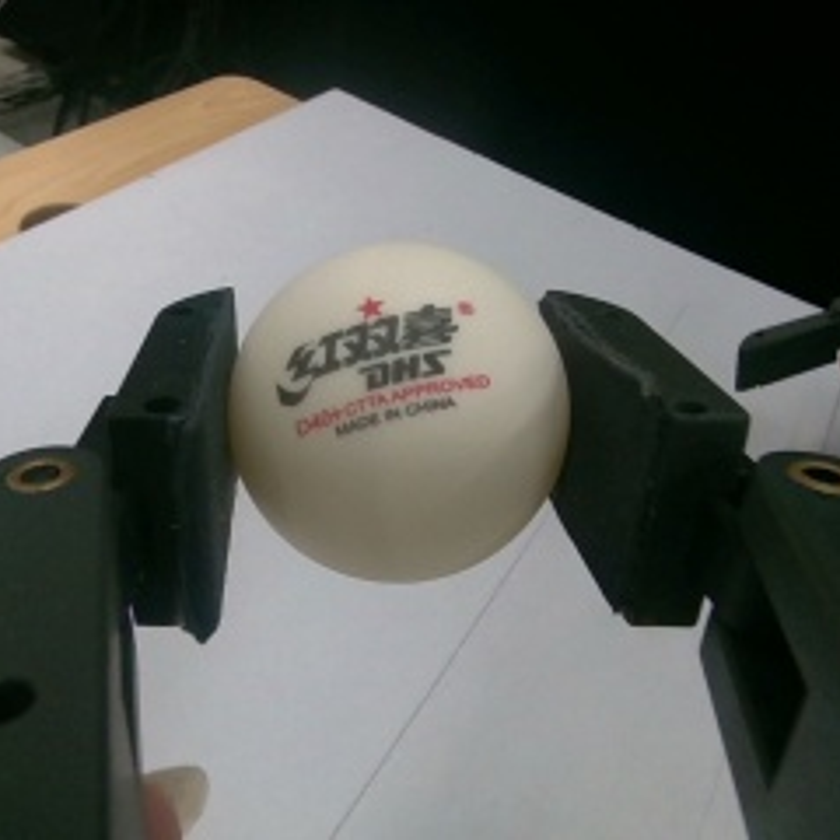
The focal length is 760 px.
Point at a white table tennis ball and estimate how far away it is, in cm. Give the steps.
Position in the image: (397, 376)
Opposite edges: (232, 411), (565, 411)
Size in pixels = 565 − 232 = 333 px
Real size ≈ 4.2 cm
Distance from the camera = focal length × real size / size in pixels = 760 × 4.2 / 333 = 9.6 cm
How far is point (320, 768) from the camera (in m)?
0.231
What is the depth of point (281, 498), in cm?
9.6
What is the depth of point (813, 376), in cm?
41.9
